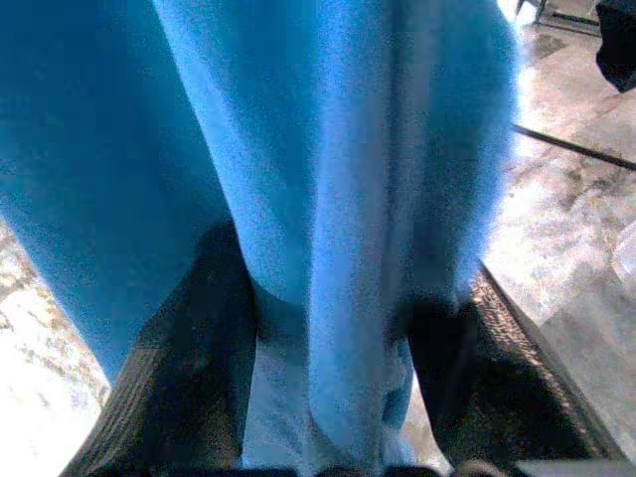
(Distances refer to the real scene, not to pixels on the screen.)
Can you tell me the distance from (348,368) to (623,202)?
3.732ft

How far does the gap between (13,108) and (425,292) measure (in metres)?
0.077

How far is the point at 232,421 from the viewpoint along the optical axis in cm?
6.4

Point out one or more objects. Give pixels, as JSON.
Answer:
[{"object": "blue folds", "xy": [338, 199]}]

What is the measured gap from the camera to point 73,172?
77 millimetres

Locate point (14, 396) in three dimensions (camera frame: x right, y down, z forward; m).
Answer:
(-0.523, 0.276, 0.686)

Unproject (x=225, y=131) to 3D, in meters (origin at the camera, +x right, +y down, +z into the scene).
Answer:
(-0.014, -0.016, 0.061)

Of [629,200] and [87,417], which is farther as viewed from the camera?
[629,200]

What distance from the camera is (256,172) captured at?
0.202 ft

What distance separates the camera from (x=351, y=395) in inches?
2.55

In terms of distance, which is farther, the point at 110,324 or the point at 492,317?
the point at 110,324

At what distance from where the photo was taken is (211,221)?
8.5 centimetres

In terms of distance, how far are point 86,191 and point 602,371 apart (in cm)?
88.1

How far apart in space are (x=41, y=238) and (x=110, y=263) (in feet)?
0.045

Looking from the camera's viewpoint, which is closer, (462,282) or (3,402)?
(462,282)

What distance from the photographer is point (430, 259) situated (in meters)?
0.063

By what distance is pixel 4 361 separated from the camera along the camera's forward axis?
2.373 ft

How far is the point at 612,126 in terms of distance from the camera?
3.652 ft
